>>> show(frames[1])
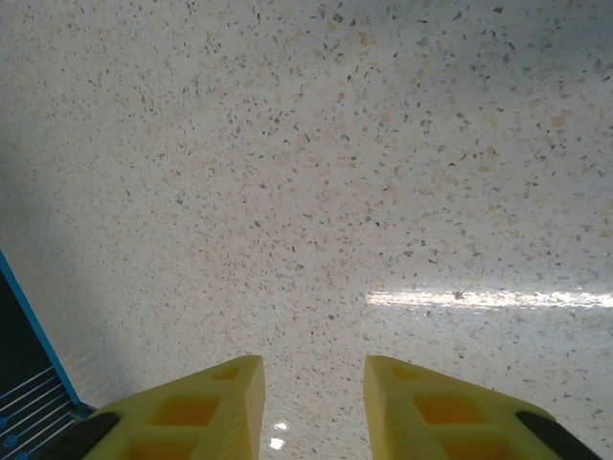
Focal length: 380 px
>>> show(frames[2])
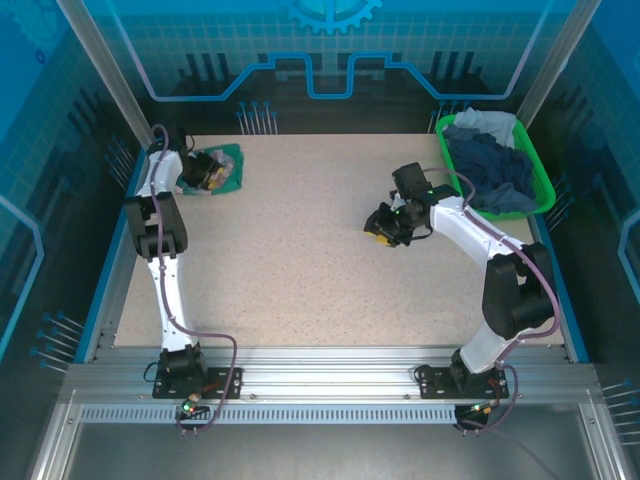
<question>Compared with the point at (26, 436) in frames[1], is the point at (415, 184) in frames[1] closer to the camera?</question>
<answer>Yes.</answer>
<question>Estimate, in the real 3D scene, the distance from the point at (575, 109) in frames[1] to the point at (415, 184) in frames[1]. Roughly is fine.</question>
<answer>Around 0.06 metres.</answer>
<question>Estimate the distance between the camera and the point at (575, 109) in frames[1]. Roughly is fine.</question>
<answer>Around 0.13 metres.</answer>
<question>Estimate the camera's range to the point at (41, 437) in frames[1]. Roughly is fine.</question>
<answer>Around 0.64 metres.</answer>
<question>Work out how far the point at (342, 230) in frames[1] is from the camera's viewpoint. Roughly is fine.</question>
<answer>Around 0.20 metres.</answer>
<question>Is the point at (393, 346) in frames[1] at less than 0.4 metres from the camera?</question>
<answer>Yes.</answer>
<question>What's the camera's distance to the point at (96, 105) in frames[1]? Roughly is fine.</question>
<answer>Around 0.28 metres.</answer>
